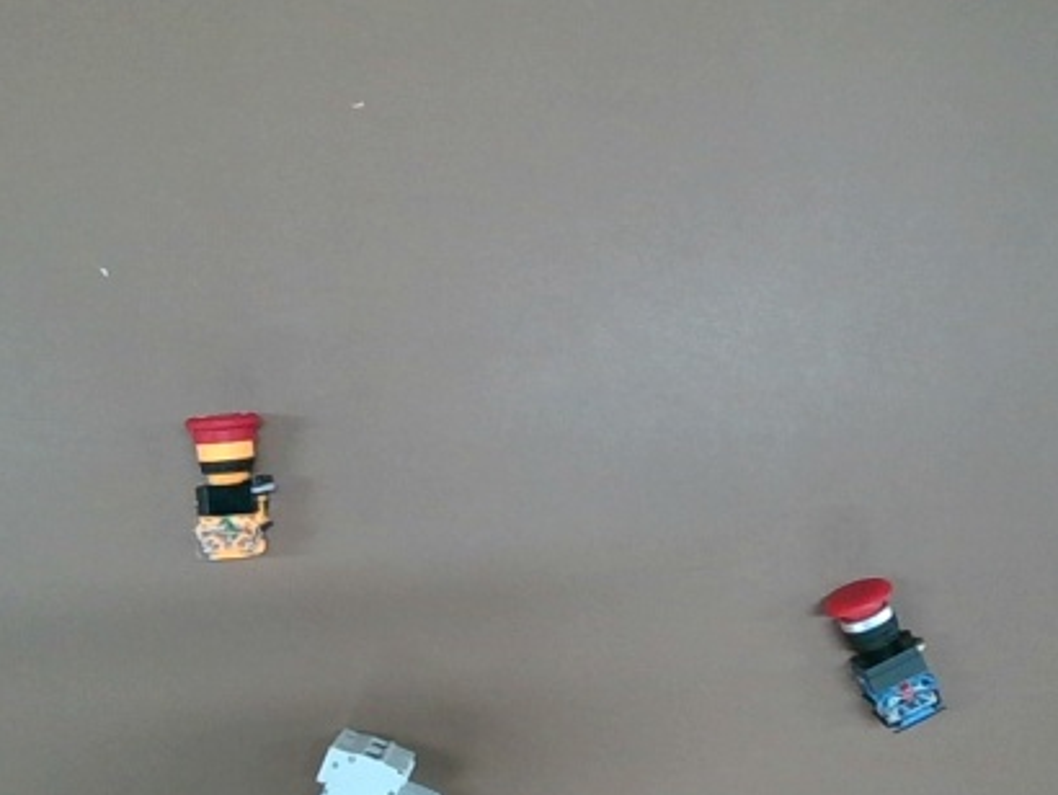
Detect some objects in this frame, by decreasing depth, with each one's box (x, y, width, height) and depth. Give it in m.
- red emergency stop button: [821, 578, 72, 44], 0.535 m
- red emergency stop button: [186, 413, 77, 34], 0.523 m

